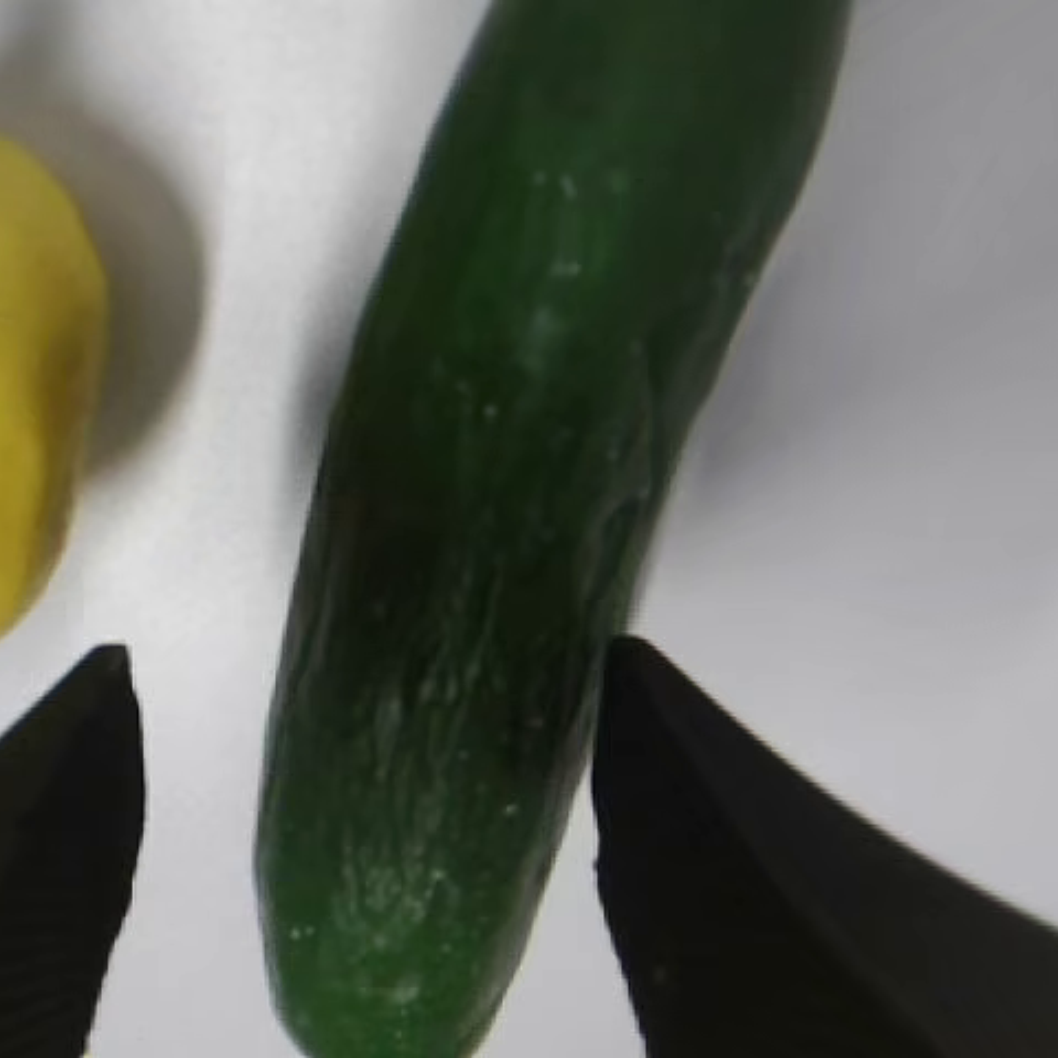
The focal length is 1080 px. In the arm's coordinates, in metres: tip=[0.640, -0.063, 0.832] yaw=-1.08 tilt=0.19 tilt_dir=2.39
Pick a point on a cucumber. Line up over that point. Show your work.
Cucumber: at (532, 486)
Where the gripper would land: (360, 716)
Gap right in the image ≈ 0.017 m
Gap up in the image ≈ 0.032 m
Image right, in the arm's axes = (cos(yaw), sin(yaw)) = (cos(-1.08), sin(-1.08)) = (0.471, -0.882)
Image up, in the arm's axes = (-sin(yaw), cos(yaw)) = (0.882, 0.471)
Move = gap right × image right + gap up × image up = 0.017 × (0.471, -0.882) + 0.032 × (0.882, 0.471) = (0.036, 0.000) m
Target = tip + move = (0.640, -0.063) + (0.036, 0.000) = (0.676, -0.063) m
Length of the move = √(0.036² + 0.000²) = 0.036 m
Lined up before moving (within 0.02 m)? 0.036 ≥ 0.02, so no
